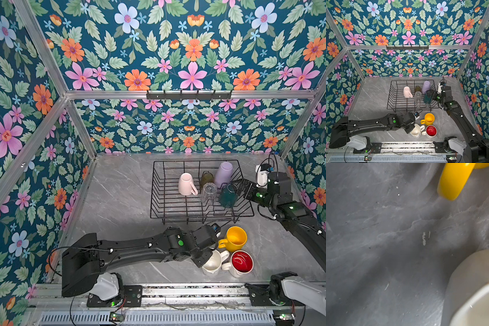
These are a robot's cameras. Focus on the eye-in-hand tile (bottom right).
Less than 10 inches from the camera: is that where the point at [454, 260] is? yes
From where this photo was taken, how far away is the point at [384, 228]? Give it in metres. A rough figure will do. about 0.19 metres
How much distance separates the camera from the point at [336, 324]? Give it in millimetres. about 198 millimetres
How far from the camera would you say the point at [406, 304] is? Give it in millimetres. about 192 millimetres
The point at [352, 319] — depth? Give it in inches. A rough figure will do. about 8 inches
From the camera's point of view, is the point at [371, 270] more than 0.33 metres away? no
